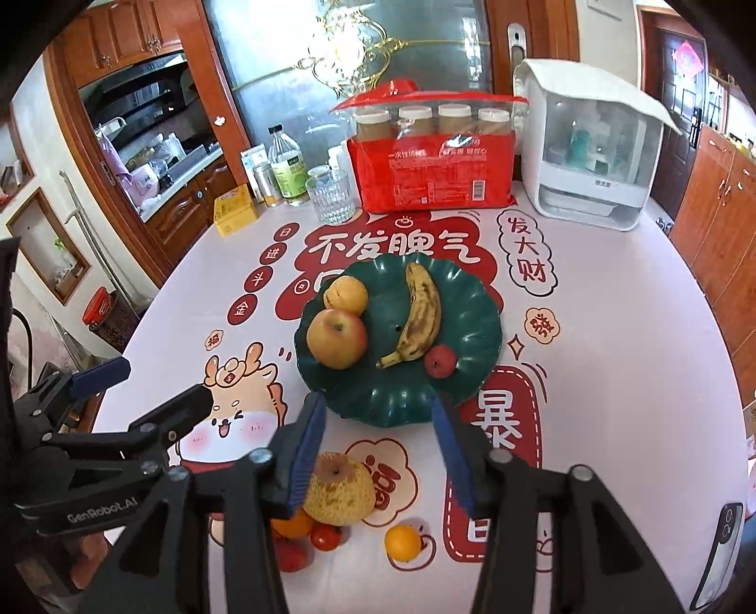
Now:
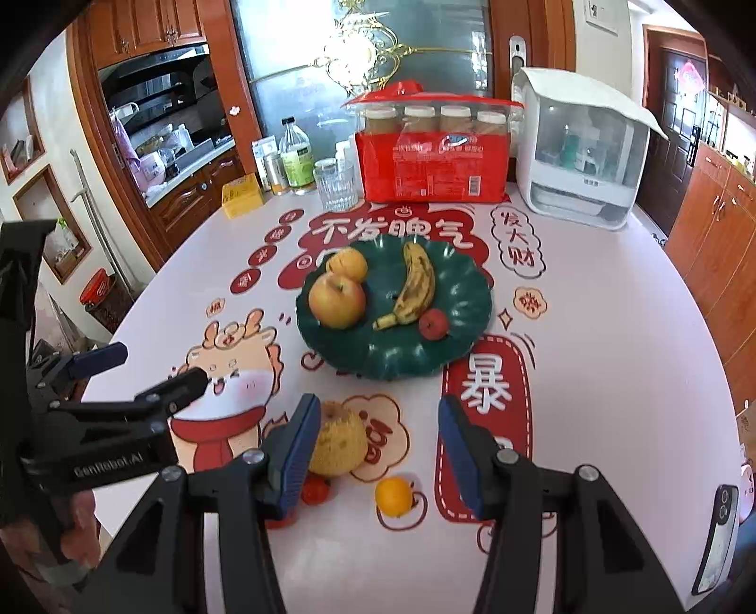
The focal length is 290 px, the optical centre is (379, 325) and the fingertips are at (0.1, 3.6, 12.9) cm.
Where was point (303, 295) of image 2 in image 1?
[301, 330]
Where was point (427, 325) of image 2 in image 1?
[434, 364]
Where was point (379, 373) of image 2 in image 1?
[384, 420]
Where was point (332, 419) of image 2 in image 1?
[338, 475]
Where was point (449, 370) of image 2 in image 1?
[458, 409]
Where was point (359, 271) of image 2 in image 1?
[358, 304]
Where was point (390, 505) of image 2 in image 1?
[399, 552]
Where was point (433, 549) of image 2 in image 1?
[442, 586]
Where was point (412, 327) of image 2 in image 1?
[418, 364]
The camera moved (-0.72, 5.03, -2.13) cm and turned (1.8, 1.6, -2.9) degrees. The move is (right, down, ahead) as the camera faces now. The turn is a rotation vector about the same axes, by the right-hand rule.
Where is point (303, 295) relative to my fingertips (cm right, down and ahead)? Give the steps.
Same point in image 1: (301, 330)
Lens distortion: small
Without the rotation = (301, 330) rotated by (-1.8, -1.6, 2.9) degrees = (292, 335)
Disparity in y = 335 - 295 = 40 px
Pixels from centre = 335 - 325 = 10 px
Depth = (focal length * move down - pixels from centre * move ahead) / disparity = (290 * 5.03 - 10 * (-2.13)) / 40 = (1458.7 - (-21.3)) / 40 = 1480 / 40 = 37.0 cm
Right of the camera: about -10.0 cm
Down from the camera: about -3.8 cm
From the fingertips = (right, down, depth) - fingertips = (-10.0, -3.8, 37.0) - (0.1, 3.6, 12.9) = (-10.1, -7.4, 24.1) cm
Would the fingertips close on that exact spot? no
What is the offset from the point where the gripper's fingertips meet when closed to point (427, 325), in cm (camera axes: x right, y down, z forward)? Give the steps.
Same point in image 1: (434, 364)
Lens distortion: small
Without the rotation = (434, 364) rotated by (-1.8, -1.6, 2.9) degrees = (424, 376)
Disparity in y = 376 - 325 = 51 px
Pixels from centre = 376 - 325 = 51 px
Depth = (focal length * move down - pixels from centre * move ahead) / disparity = (290 * 5.03 - 51 * (-2.13)) / 51 = (1458.7 - (-108.63)) / 51 = 1567.33 / 51 = 30.7 cm
Right of the camera = (x - centre x) * depth / focal length = (427 - 379) * 30.7 / 290 = 5.1 cm
Down from the camera = (y - centre y) * depth / focal length = (325 - 325) * 30.7 / 290 = 0.0 cm
From the fingertips = (right, down, depth) - fingertips = (5.1, 0.0, 30.7) - (0.1, 3.6, 12.9) = (5.0, -3.6, 17.8) cm
Would the fingertips close on that exact spot? no
